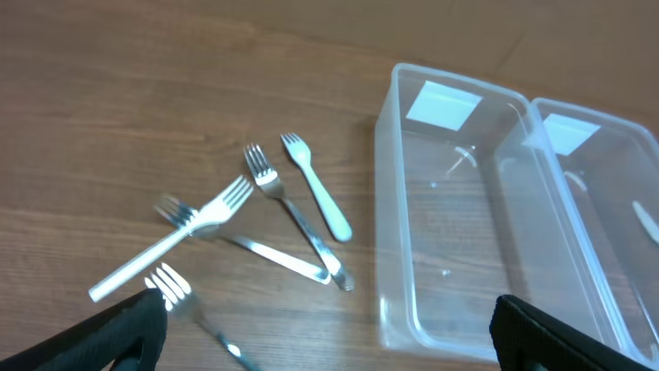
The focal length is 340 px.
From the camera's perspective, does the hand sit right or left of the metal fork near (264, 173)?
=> Right.
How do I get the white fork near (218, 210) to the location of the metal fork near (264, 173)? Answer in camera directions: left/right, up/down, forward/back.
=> 4.1 cm to the right / 4.0 cm up / 3.2 cm forward.
